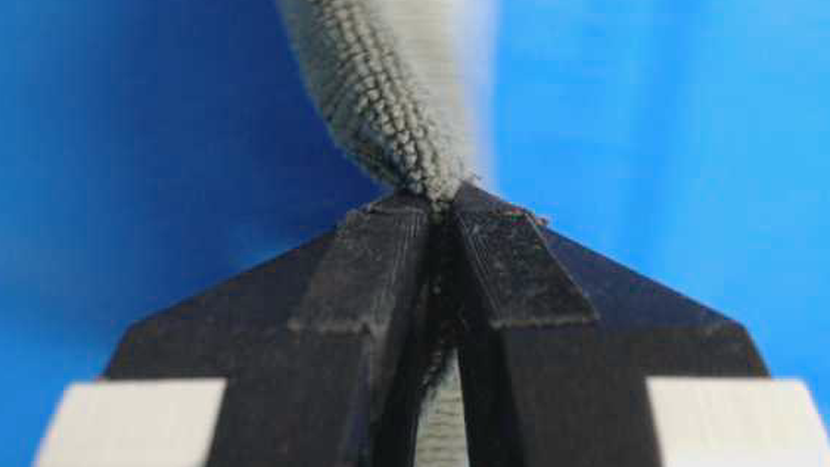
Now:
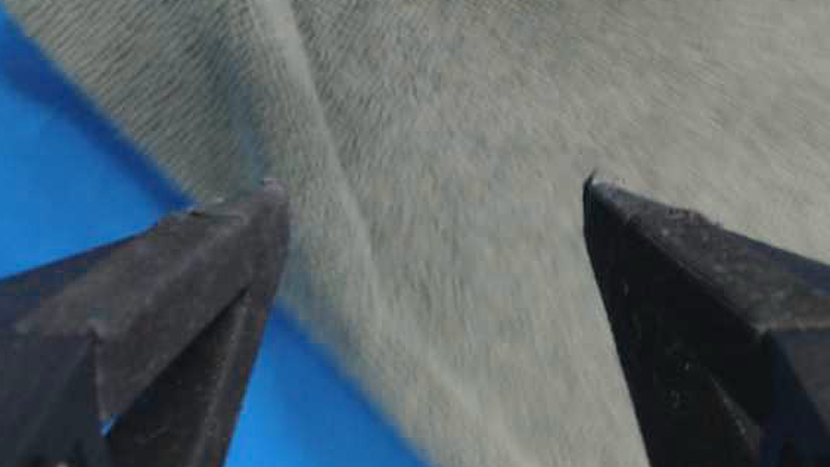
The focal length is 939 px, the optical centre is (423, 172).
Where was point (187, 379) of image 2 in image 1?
on the gripper
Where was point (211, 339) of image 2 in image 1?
on the gripper
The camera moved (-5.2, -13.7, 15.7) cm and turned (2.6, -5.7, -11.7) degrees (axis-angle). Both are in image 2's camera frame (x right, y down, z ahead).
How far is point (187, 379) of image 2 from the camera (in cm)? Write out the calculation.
Match in image 1: it moves with the camera, so can't triangulate
Depth ≈ 12.6 cm
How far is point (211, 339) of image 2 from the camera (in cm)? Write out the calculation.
Match in image 1: it moves with the camera, so can't triangulate
Depth ≈ 13.0 cm
